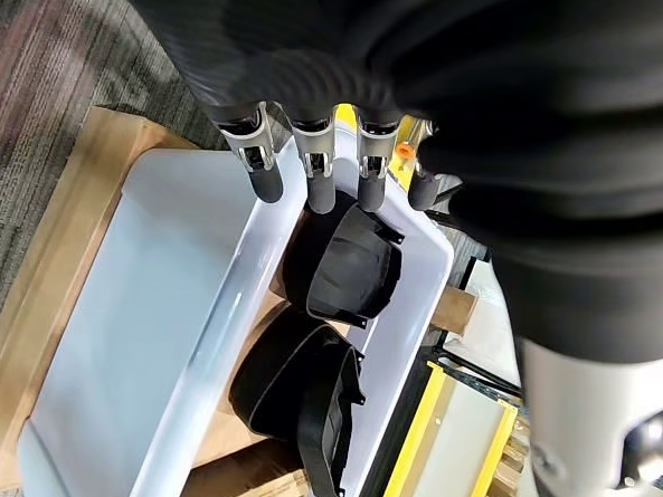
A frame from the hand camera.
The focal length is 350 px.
point <205, 10> range from camera ... 65 millimeters
point <123, 496> vs point <25, 85> nearer ... Point <123, 496>
point <608, 374> depth value ... 57 millimeters
camera range to point <237, 319> ... 234 millimeters
